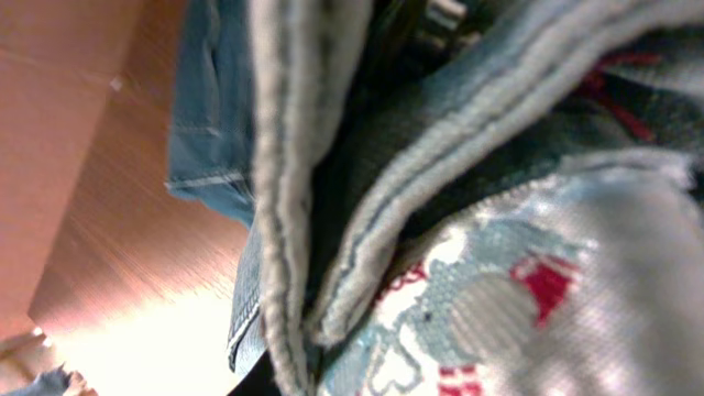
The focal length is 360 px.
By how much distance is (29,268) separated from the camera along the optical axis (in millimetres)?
496

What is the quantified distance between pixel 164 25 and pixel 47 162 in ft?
0.741

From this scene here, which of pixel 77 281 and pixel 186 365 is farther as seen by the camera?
pixel 77 281

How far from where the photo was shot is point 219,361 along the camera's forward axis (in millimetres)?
404

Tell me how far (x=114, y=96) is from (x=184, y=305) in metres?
0.280

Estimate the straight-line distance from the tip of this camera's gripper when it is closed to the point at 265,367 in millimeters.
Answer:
35

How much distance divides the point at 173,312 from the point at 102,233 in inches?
5.91

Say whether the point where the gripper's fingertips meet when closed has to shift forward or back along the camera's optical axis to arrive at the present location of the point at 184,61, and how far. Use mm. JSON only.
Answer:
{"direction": "forward", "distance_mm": 260}

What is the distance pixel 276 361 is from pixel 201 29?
0.362 m

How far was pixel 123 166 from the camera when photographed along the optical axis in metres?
0.450

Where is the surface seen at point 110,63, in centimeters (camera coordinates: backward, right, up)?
(-44.2, -30.4, 17.0)

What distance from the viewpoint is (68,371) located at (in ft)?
1.626

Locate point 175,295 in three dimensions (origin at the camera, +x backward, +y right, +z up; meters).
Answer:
(-0.425, -0.213, -0.115)

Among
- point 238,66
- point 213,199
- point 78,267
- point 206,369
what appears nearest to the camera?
point 238,66

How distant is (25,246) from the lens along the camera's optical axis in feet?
1.563

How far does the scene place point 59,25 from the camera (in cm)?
38.0

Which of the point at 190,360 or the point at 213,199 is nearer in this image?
the point at 213,199

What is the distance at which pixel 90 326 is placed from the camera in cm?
47.7

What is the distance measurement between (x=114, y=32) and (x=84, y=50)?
0.041 meters

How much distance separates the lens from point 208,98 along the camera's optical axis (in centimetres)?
33.9

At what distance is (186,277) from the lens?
1.372 feet

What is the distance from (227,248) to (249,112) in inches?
6.31

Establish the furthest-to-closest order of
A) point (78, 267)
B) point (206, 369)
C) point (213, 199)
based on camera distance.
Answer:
point (78, 267), point (206, 369), point (213, 199)

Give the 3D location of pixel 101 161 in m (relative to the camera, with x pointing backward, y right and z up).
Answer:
(-0.464, -0.329, 0.049)

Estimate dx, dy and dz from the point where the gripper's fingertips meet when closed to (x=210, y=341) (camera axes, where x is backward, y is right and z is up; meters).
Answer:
(-0.313, -0.163, -0.130)

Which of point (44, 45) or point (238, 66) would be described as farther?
point (44, 45)

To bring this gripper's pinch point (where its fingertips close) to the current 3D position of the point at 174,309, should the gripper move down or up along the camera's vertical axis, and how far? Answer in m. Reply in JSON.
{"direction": "down", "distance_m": 0.099}
